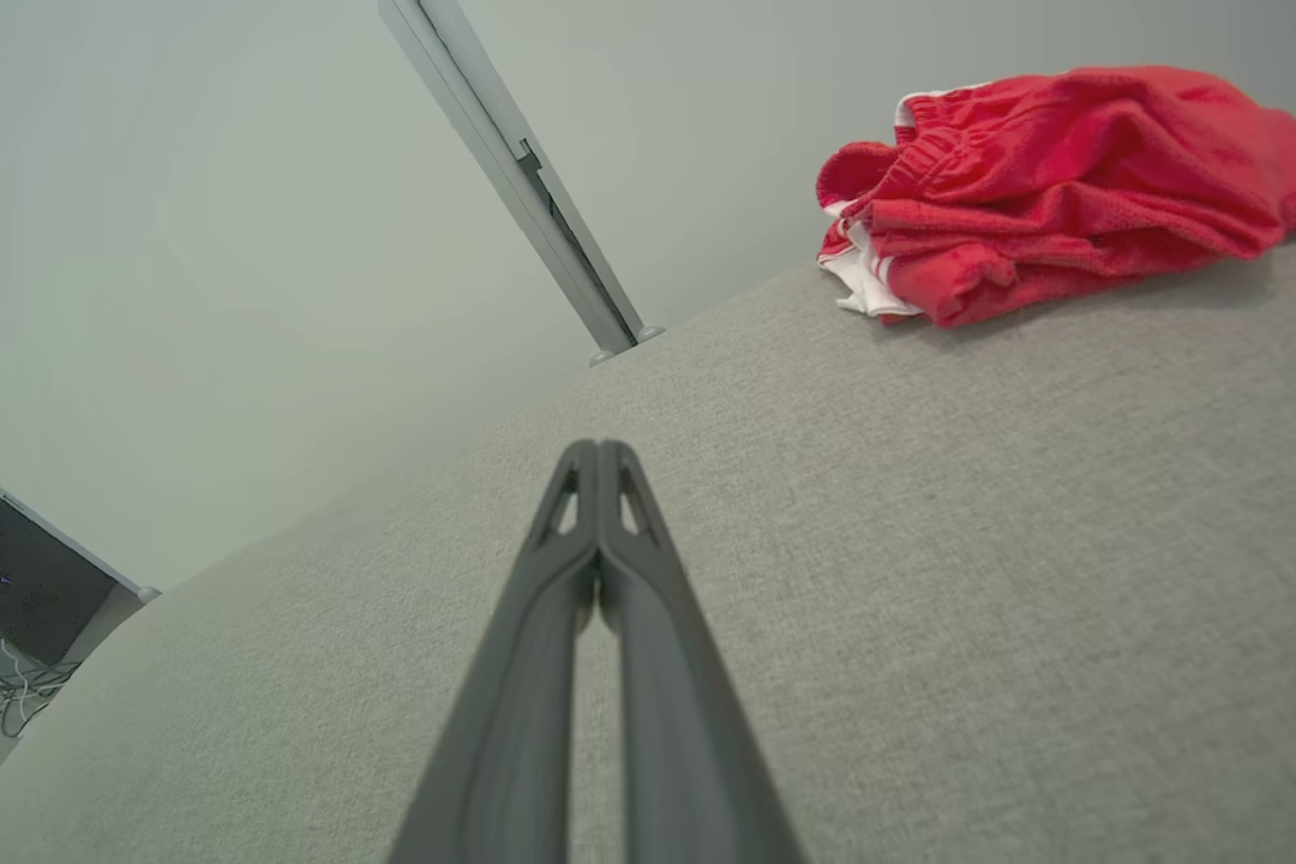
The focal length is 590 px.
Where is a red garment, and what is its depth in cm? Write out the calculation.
Pixel: (1080, 181)
Edge pixels: (1072, 72), (1121, 282)
Apparent span = √((1121 - 1072)² + (282 - 72)²) = 216 px
Actual span ≈ 8.1 cm
Distance from the camera = focal length × actual span / apparent span = 590 × 8.1 / 216 = 22.1 cm
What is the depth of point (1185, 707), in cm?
13.4
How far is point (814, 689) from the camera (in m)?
0.179
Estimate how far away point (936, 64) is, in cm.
57.7
